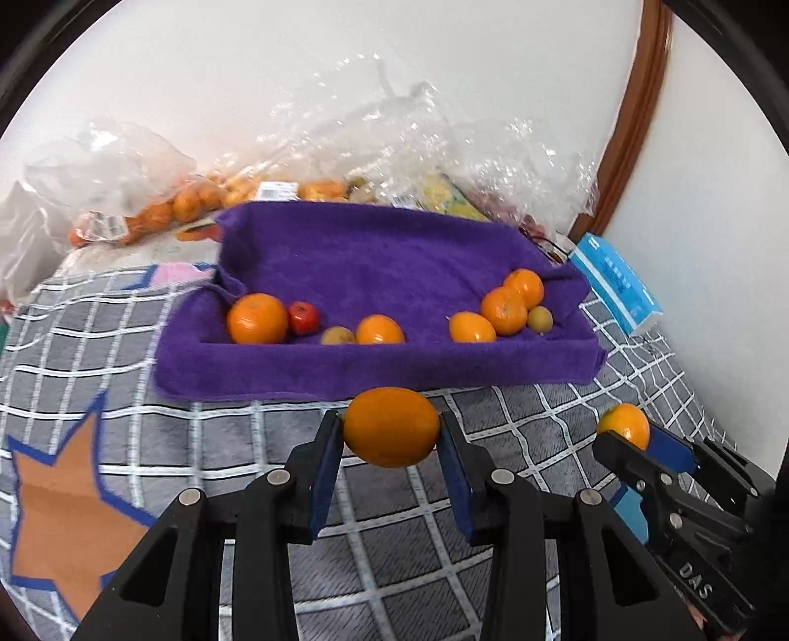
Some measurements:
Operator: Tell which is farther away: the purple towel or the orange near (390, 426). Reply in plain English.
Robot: It's the purple towel.
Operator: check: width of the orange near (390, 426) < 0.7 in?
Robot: No
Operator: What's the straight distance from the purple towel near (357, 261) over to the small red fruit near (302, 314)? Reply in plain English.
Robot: About 4.2 in, straight-line.
